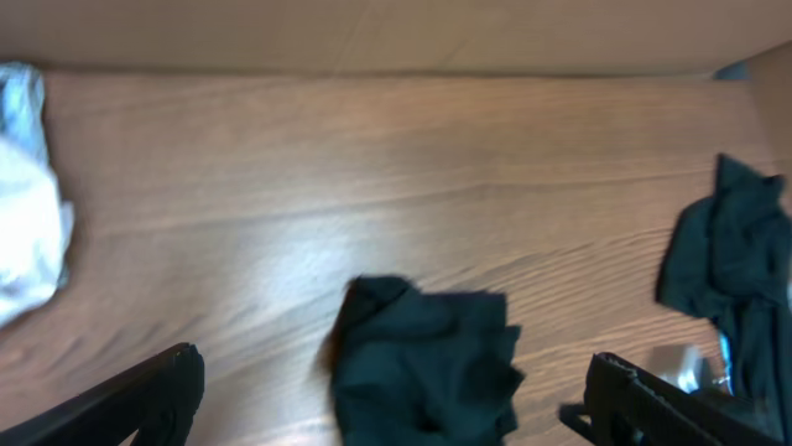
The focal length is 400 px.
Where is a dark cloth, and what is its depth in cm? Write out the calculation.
Pixel: (427, 379)
Opposite edges: (337, 361), (510, 361)
Size in pixels = 510 − 337 = 173 px
Real size ≈ 19.6 cm
Distance = focal length × real size ÷ size in pixels = 400 × 19.6 ÷ 173 = 45.3 cm
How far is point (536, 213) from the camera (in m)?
0.549
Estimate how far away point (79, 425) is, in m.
0.060
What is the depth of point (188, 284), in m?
0.386
